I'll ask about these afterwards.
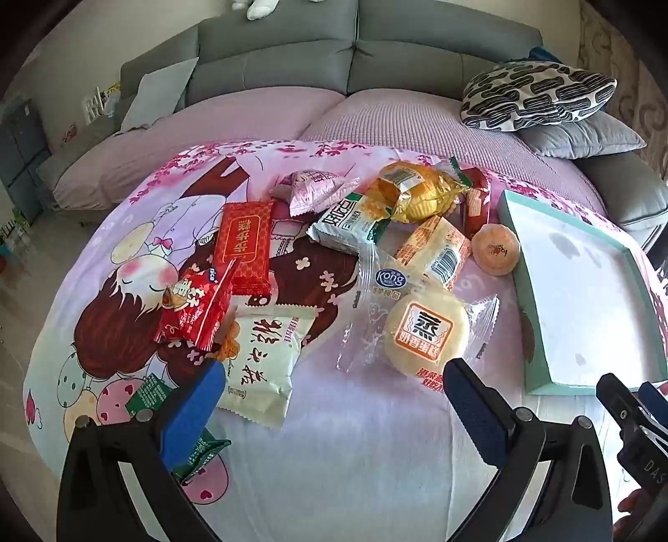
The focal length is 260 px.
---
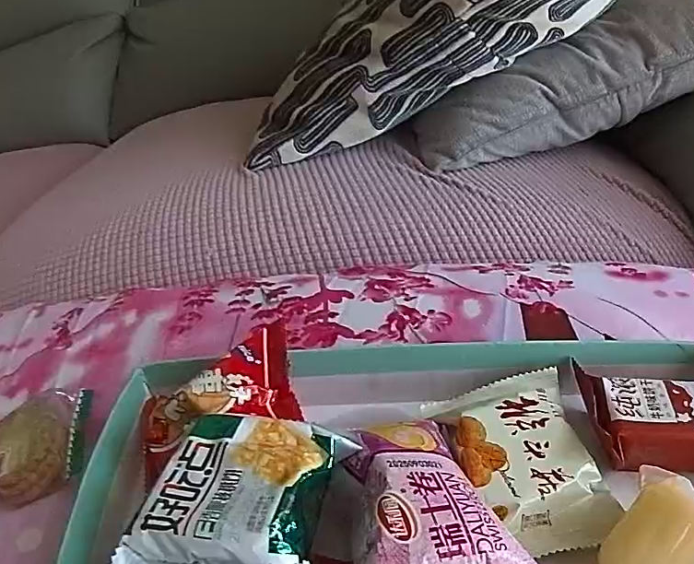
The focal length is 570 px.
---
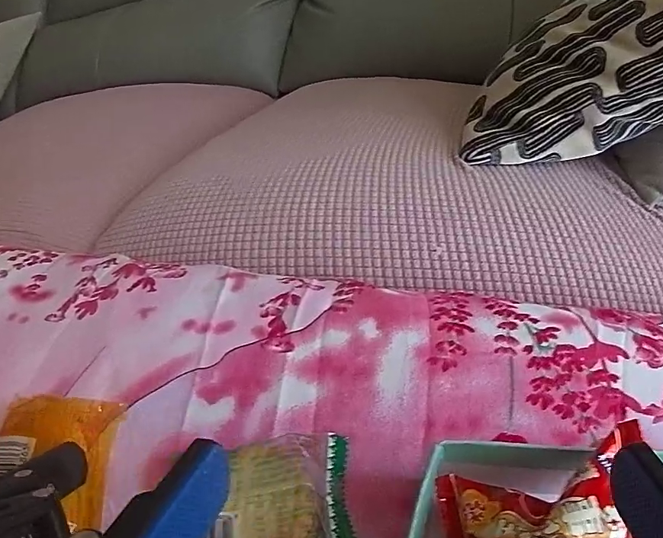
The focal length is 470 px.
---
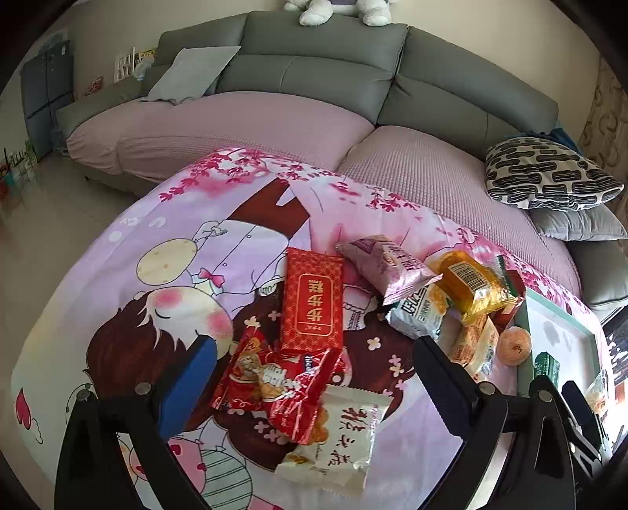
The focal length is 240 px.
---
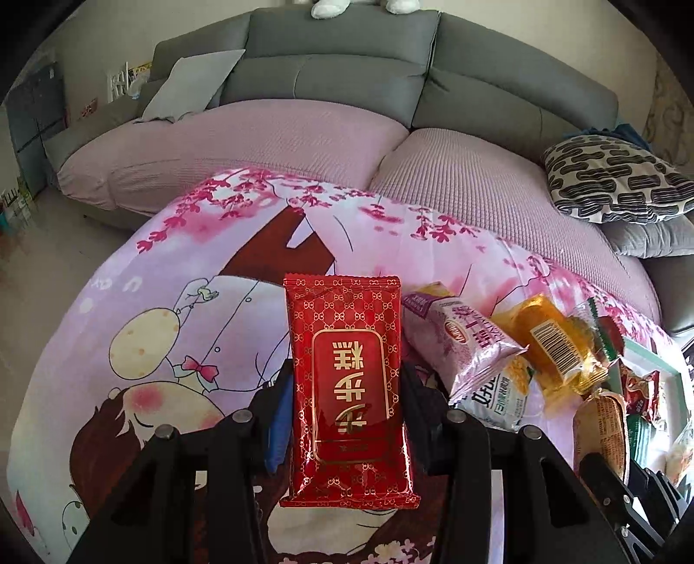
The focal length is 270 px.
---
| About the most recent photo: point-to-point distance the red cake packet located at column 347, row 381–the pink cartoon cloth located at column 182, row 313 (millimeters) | 142 |
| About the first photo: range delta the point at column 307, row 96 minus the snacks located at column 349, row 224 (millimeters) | 423 |
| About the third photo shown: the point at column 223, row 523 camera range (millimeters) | 150 |
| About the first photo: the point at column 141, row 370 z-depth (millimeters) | 163 |
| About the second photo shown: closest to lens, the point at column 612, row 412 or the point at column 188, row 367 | point at column 612, row 412 |
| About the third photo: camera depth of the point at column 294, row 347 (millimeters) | 245 |
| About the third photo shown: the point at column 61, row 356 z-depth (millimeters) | 249 |
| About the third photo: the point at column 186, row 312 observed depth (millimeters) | 273 |
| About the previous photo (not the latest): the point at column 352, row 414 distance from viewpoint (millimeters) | 151 |
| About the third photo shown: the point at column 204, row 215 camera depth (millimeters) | 384 |
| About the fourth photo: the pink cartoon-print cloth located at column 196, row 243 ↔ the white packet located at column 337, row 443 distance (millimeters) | 225 |
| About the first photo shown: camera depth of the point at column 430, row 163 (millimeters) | 323 |
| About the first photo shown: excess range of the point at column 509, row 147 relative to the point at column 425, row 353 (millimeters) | 235 |
